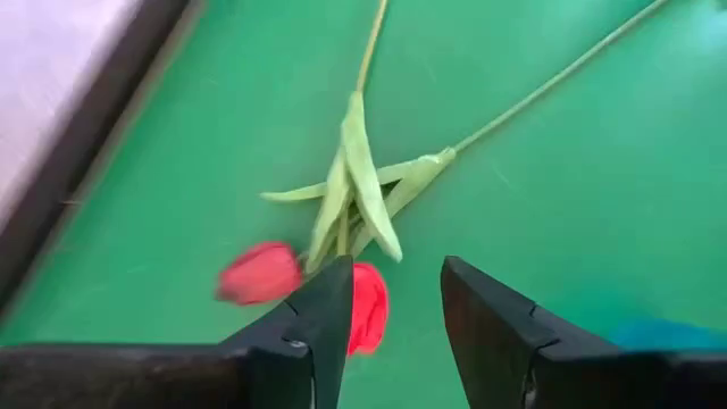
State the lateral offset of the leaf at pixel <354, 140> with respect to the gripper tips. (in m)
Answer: left 0.017
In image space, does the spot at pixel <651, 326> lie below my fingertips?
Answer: Yes.
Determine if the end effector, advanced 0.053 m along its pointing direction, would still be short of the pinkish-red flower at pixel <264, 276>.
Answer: Yes.
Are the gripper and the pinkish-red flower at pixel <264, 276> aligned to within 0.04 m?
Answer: No.
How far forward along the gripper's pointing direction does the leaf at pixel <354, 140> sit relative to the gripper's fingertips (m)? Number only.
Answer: 0.116
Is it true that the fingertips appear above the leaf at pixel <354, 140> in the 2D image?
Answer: No.
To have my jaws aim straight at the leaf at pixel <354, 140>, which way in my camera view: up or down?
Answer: up
